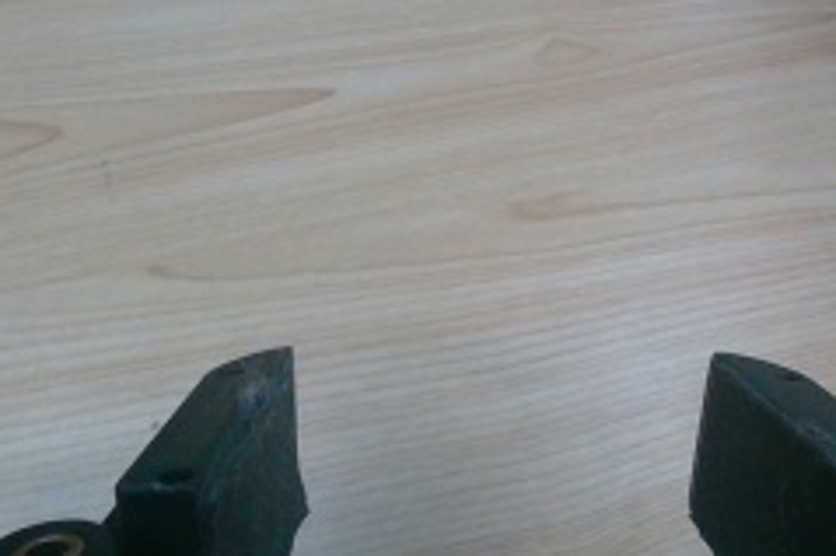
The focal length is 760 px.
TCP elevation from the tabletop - 45 mm
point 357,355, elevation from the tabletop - 0 mm
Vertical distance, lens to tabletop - 146 mm
